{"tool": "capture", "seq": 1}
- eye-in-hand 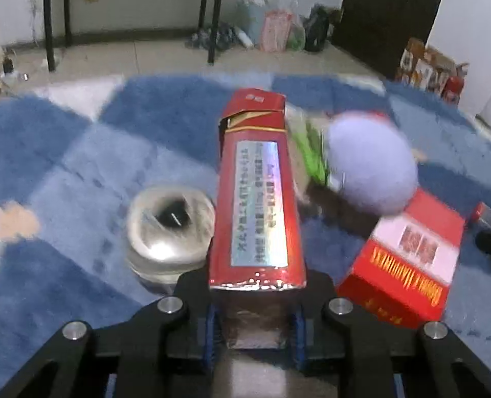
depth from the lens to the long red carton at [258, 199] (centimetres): 9.3
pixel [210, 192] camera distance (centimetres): 18.7
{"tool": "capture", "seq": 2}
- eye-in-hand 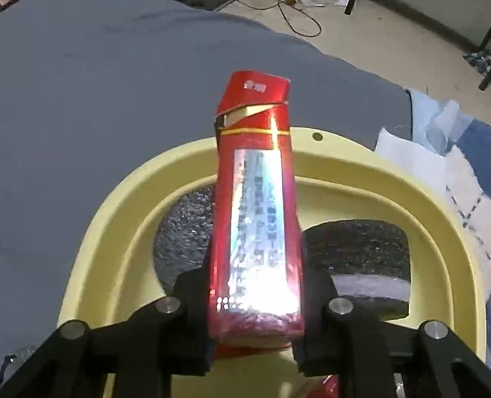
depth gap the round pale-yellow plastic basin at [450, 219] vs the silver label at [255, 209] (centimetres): 10.3
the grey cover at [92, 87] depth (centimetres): 25.4
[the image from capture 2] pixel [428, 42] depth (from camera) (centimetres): 140.2
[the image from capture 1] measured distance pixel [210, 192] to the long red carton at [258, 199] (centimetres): 9.7
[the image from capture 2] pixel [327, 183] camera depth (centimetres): 21.4
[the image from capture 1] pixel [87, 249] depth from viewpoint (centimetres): 14.8
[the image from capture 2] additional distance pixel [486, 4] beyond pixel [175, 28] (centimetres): 87.4
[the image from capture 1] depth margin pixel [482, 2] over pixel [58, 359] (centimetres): 91.0
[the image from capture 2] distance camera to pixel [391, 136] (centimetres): 26.5
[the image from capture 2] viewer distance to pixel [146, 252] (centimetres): 18.7
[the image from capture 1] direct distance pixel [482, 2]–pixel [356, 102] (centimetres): 149.9
